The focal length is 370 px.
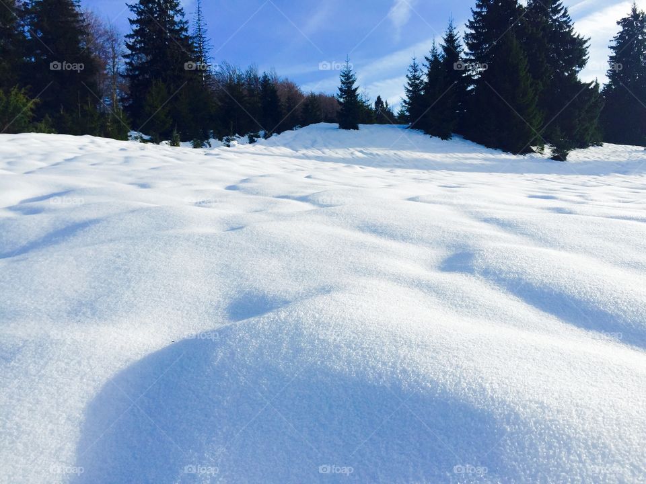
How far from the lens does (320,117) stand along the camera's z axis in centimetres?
2106

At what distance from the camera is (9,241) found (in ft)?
6.95

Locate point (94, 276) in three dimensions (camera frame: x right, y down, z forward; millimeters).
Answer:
(-998, 151, 1630)

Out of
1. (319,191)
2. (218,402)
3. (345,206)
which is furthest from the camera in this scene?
(319,191)

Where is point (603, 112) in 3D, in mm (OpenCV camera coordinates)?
(19266, -8883, 25578)

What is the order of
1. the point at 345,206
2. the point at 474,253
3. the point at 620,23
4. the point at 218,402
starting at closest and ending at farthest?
the point at 218,402
the point at 474,253
the point at 345,206
the point at 620,23

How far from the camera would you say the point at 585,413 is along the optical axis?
0.80m

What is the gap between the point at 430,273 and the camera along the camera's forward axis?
1.70 metres

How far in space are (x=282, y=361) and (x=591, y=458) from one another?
70 centimetres

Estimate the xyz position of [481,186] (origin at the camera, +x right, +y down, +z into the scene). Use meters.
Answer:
(2.09, -0.73, 4.92)

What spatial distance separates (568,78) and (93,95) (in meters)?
22.2

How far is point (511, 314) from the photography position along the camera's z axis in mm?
1356

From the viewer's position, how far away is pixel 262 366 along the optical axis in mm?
1013

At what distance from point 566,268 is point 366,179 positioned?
156 inches

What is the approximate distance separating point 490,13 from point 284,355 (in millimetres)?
21465

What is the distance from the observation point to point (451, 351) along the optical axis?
3.32 feet

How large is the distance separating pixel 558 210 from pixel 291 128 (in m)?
17.1

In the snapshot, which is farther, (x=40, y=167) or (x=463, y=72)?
(x=463, y=72)

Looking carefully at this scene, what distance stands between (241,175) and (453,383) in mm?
4076

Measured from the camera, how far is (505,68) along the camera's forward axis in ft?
50.3

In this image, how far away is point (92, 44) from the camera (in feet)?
74.8

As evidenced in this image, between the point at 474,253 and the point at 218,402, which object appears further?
the point at 474,253

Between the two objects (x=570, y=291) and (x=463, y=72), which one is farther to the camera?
(x=463, y=72)
